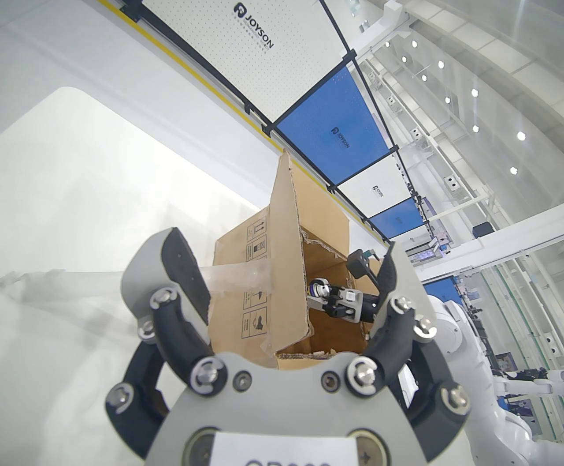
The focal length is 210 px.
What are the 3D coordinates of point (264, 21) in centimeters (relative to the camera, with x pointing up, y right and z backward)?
(168.8, -17.7, -158.5)

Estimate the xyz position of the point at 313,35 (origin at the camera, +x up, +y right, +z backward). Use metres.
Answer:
(1.652, 0.232, -1.679)

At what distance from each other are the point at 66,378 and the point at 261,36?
231.4 cm

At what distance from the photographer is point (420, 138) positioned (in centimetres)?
554.5

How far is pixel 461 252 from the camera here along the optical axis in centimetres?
485.9

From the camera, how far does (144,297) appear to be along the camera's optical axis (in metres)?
0.082

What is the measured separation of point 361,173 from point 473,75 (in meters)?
4.617

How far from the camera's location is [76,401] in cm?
20.7

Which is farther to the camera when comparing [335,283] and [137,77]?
[137,77]

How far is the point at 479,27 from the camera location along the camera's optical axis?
13.296 feet

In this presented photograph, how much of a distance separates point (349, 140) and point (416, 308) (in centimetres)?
285.8

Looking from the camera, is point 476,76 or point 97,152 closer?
point 97,152

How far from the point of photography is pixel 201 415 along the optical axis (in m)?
0.054

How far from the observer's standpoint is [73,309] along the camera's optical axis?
240 millimetres

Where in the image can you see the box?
[287,246]

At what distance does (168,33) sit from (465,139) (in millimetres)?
7113

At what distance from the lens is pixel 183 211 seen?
0.427 meters

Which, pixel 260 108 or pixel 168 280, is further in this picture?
pixel 260 108
